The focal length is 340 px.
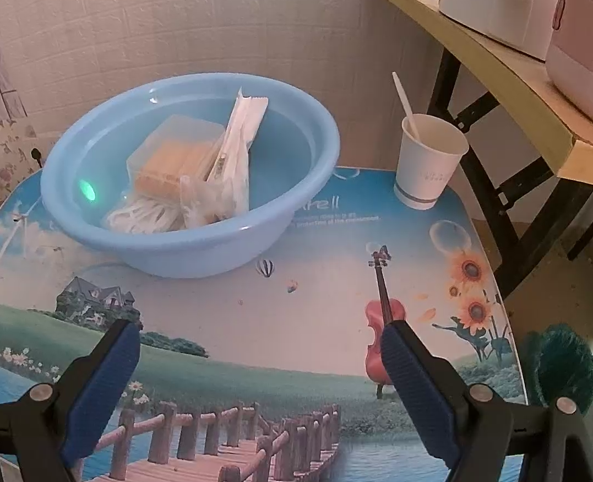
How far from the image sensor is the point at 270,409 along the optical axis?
0.694 ft

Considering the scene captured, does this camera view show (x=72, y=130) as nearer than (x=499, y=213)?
Yes

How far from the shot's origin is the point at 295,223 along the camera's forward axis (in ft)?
1.067

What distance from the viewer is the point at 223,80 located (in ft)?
1.094

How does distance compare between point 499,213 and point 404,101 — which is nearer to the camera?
point 404,101

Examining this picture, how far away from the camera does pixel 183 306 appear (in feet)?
0.848

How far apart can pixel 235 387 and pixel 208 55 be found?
651 millimetres

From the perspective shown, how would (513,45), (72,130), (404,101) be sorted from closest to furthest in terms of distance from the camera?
(513,45) < (72,130) < (404,101)

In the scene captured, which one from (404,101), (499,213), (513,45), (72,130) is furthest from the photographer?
(499,213)

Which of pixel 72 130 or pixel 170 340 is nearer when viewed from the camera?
pixel 170 340

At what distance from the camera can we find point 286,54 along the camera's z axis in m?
0.625

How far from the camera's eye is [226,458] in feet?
0.608

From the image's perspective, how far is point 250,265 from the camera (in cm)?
29.0

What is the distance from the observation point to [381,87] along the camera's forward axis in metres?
0.679

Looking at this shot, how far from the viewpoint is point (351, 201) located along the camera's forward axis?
351mm

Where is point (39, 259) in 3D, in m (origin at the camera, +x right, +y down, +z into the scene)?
(-0.262, 0.022, 0.272)

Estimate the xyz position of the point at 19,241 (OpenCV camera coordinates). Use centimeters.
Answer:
(-30.9, 0.3, 28.5)

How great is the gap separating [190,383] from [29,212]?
29.9cm

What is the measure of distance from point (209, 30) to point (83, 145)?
1.486 ft

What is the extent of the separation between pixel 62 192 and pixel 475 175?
53.5 cm

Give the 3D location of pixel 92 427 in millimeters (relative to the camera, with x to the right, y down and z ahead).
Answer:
(-49, 48, 63)

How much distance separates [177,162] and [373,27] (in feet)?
1.802

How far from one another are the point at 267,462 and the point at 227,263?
151mm
